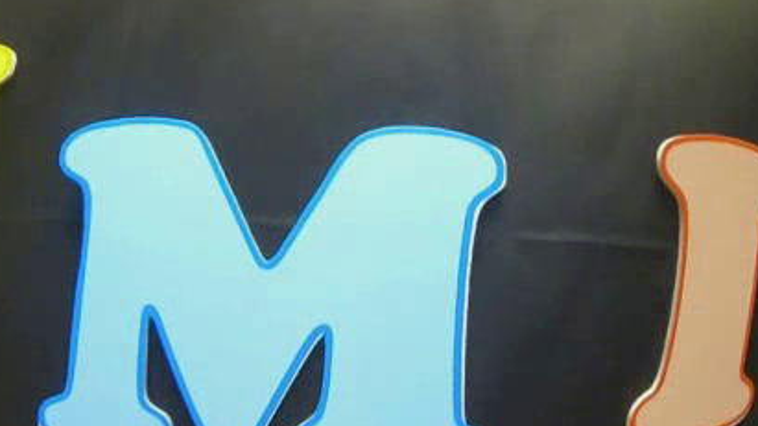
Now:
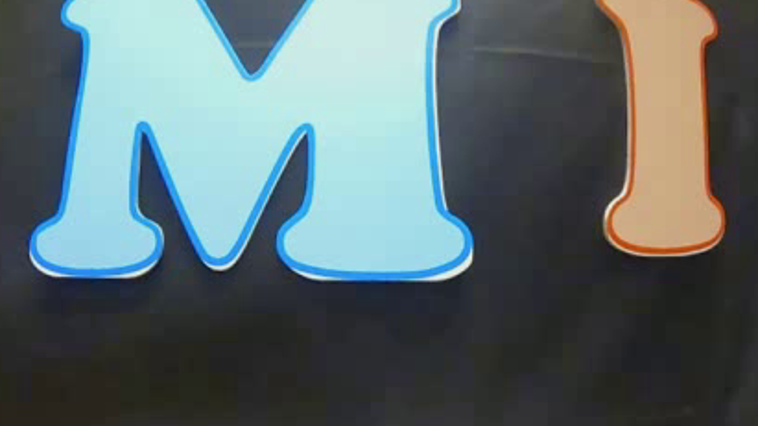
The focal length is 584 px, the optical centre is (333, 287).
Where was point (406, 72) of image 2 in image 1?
[437, 271]
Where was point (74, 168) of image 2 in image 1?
[80, 344]
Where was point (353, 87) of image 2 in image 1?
[377, 283]
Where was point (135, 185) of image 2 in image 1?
[143, 371]
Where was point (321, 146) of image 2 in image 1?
[339, 350]
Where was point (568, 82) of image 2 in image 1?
[615, 270]
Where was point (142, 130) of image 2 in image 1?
[149, 314]
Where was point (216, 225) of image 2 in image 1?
[226, 423]
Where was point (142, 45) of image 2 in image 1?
[148, 210]
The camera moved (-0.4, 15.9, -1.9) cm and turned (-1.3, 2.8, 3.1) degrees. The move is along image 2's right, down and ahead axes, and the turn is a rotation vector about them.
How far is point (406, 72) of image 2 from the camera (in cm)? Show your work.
Match in image 1: (437, 271)
Lens distortion: too large to triangulate
Depth by eye ≈ 42.4 cm
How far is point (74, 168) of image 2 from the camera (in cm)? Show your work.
Match in image 1: (80, 344)
Lens distortion: too large to triangulate
Depth by eye ≈ 43.1 cm
